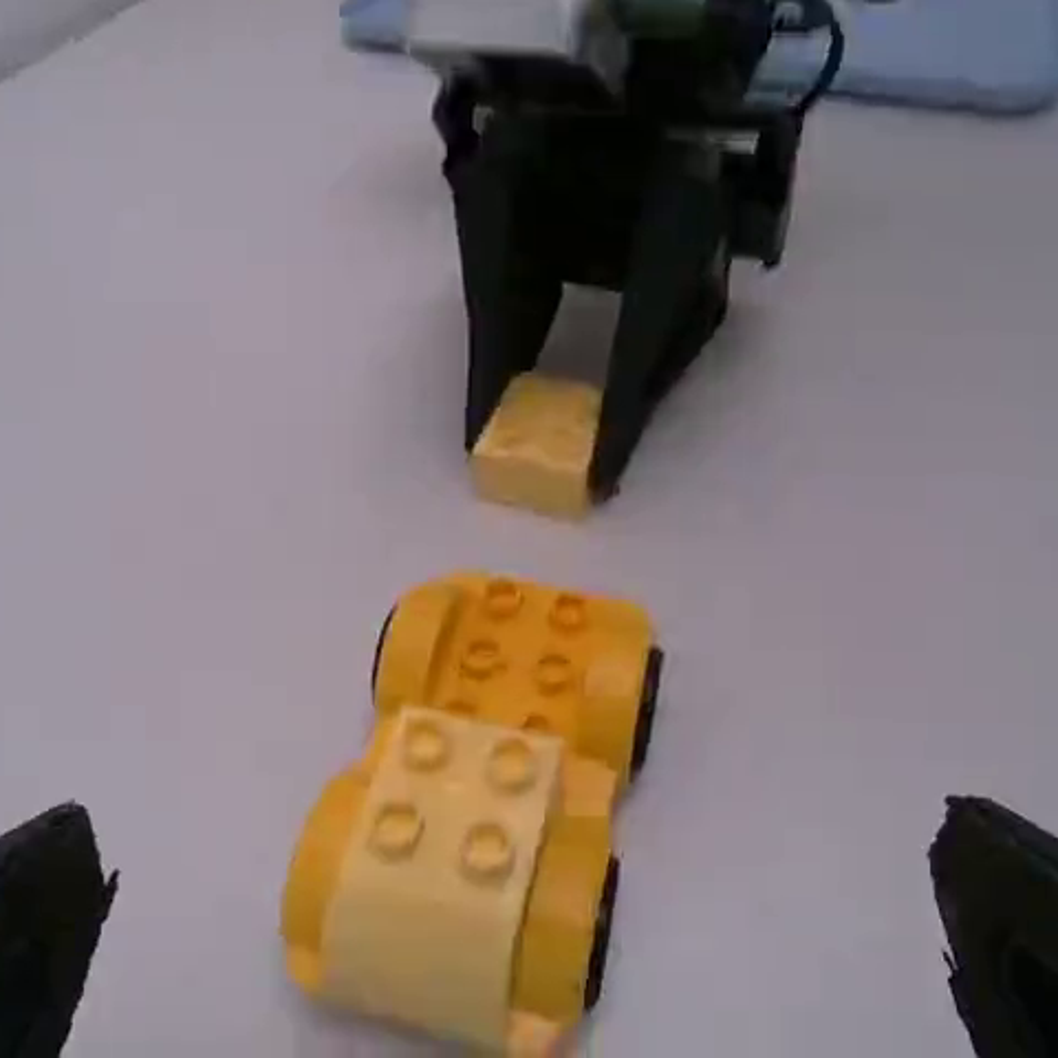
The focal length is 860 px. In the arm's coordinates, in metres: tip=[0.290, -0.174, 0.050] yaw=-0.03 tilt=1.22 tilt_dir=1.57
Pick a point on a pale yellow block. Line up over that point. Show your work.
Pale yellow block: pixel (435, 871)
Spot straight below the gripper: (558, 1019)
Error right in the picture ≈ -0.019 m
Error up in the picture ≈ 0.019 m
Picture right, in the arm's axes = (cos(yaw), sin(yaw)) = (cos(-0.03), sin(-0.03)) = (1.000, -0.030)
Picture up, in the arm's axes = (-sin(yaw), cos(yaw)) = (0.030, 1.000)
Move = error right × picture right + error up × picture up = -0.019 × (1.000, -0.030) + 0.019 × (0.030, 1.000) = (-0.018, 0.020) m
New position = tip + move = (0.290, -0.174) + (-0.018, 0.020) = (0.272, -0.154) m
Distance to move = √((-0.018)² + 0.020²) = 0.027 m
Lined up before moving (within 0.02 m)? 0.027 ≥ 0.02, so no
